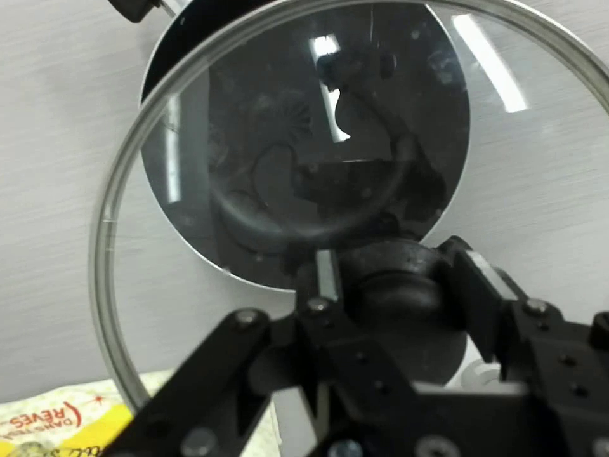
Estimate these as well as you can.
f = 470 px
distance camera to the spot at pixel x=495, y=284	14.2 centimetres
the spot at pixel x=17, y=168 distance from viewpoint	45.8 centimetres
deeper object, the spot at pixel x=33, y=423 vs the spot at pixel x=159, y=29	The spot at pixel x=33, y=423
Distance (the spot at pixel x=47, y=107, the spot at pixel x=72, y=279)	17.4 centimetres
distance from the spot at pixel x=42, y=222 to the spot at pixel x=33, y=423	24.0 centimetres
